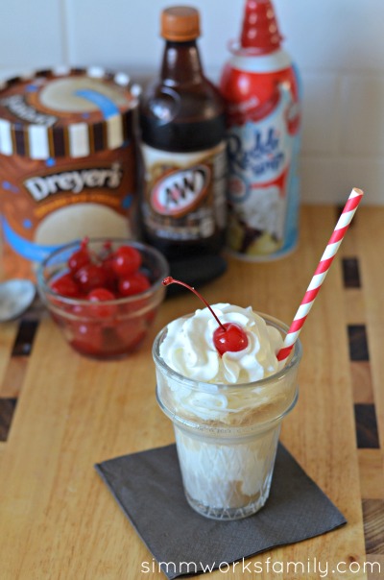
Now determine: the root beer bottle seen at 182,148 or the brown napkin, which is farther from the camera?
The root beer bottle.
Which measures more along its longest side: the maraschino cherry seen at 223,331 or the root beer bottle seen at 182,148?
The root beer bottle.
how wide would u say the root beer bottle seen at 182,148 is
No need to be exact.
Approximately 63 millimeters.
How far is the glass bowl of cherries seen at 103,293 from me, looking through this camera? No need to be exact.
Approximately 911 millimeters.
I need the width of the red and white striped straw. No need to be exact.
Approximately 6 millimeters.
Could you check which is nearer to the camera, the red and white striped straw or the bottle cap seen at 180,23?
The red and white striped straw.
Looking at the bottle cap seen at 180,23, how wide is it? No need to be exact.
Approximately 28 millimeters.
